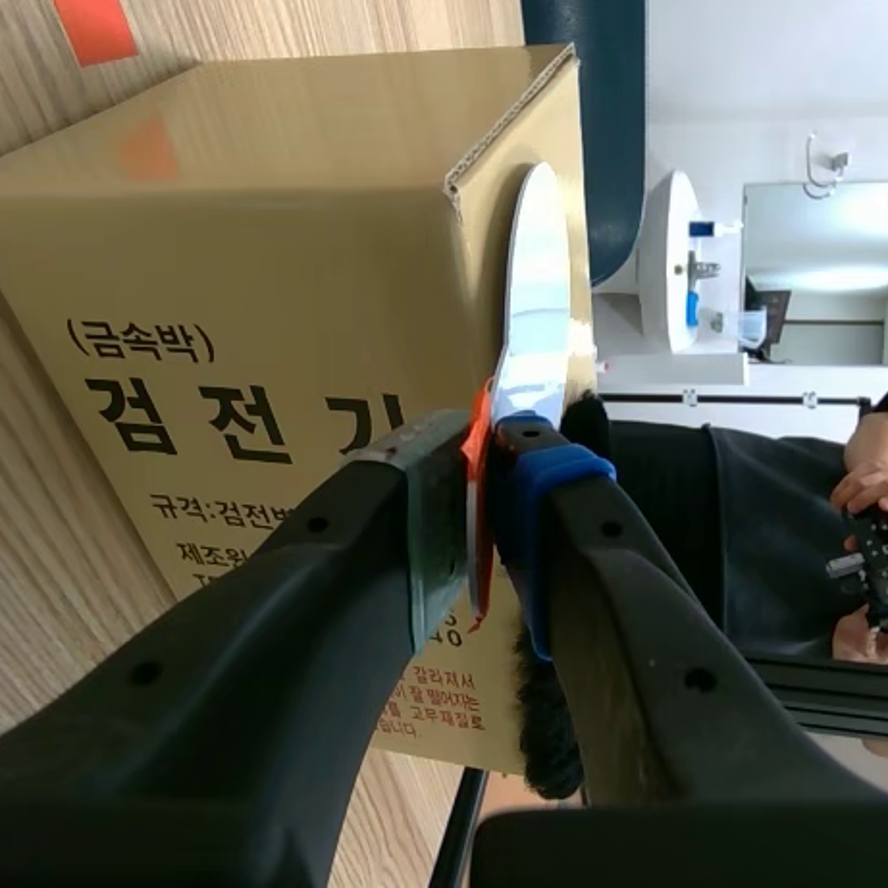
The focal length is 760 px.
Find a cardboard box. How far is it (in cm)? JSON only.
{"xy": [220, 212], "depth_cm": 12.2}
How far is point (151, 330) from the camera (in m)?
0.14
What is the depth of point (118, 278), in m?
0.14
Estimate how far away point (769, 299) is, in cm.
322.0
